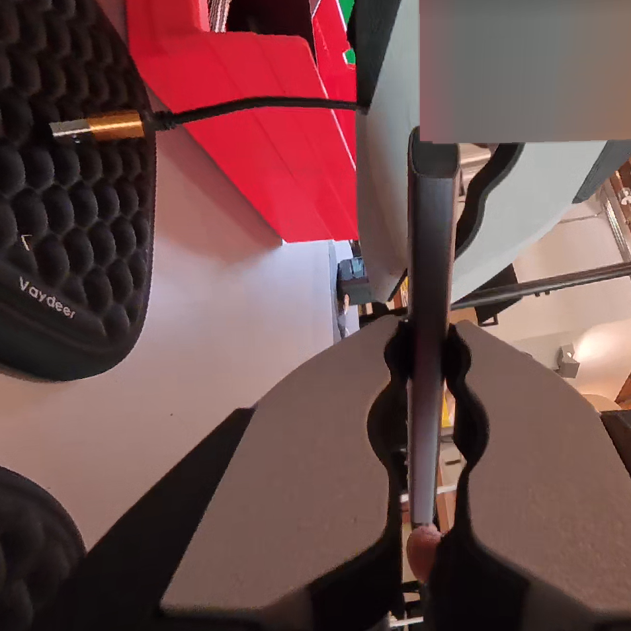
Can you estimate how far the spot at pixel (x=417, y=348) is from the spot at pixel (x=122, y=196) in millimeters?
191 millimetres
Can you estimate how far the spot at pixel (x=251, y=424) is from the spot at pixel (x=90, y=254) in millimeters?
161 millimetres
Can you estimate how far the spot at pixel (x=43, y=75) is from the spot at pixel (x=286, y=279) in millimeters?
341 millimetres
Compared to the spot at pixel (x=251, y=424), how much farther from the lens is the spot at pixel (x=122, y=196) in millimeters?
172 millimetres
